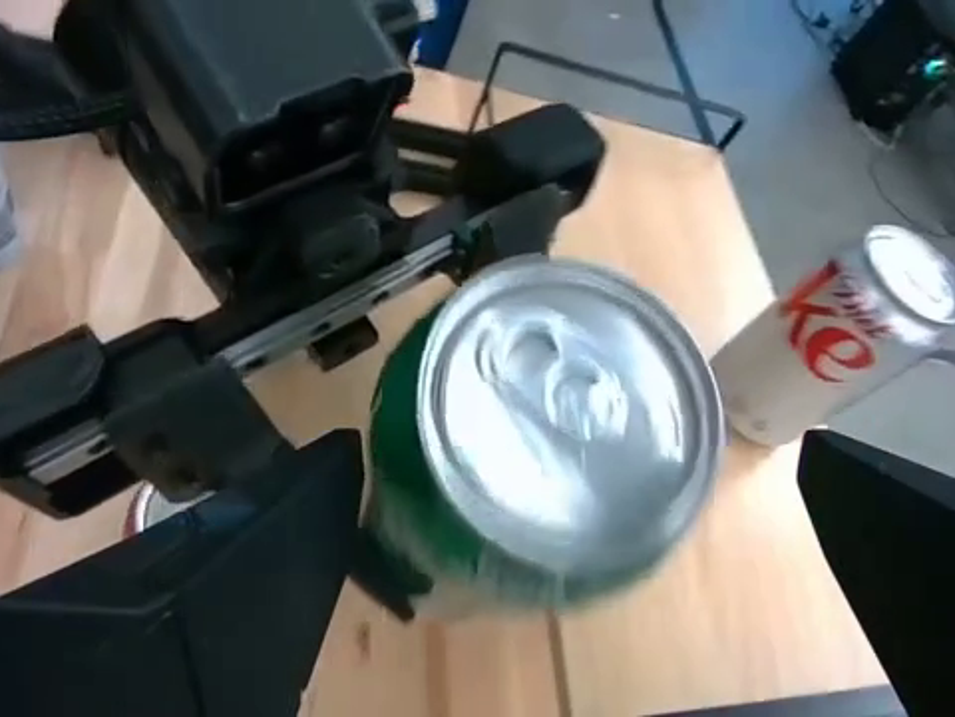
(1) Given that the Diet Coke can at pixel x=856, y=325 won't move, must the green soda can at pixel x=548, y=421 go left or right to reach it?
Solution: Right.
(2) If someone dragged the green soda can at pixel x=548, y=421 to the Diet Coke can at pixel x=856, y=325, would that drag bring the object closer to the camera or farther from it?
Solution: Farther.
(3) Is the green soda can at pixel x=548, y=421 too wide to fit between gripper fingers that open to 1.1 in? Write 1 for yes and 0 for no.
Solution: 1
